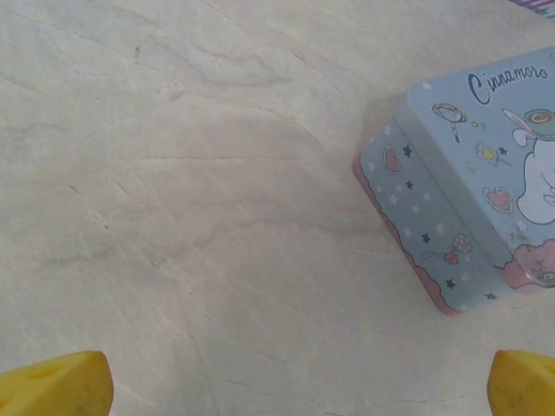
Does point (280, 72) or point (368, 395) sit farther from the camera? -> Point (280, 72).
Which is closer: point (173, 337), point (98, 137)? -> Point (173, 337).
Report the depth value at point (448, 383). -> 23.9 centimetres.
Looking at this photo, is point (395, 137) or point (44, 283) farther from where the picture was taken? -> Point (395, 137).
